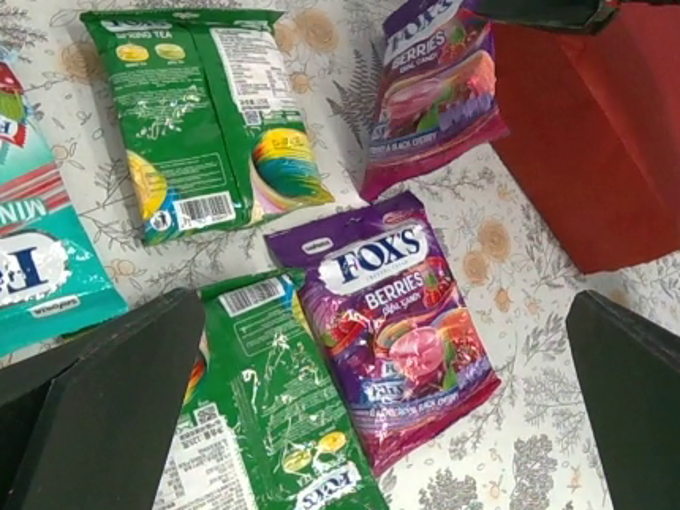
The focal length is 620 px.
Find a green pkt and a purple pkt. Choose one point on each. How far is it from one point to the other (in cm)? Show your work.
Green pkt: pixel (212, 119), depth ≈ 39.0 cm
Purple pkt: pixel (434, 72), depth ≈ 45.3 cm
Gap in the image plane ≈ 15.1 cm
Depth gap = 45.3 - 39.0 = 6.3 cm
Distance = √(gap in the image plane² + depth gap²) = √(15.1² + 6.3²) = 16.4 cm
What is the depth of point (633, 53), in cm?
57.5
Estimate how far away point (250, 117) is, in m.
0.407
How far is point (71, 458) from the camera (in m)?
0.090
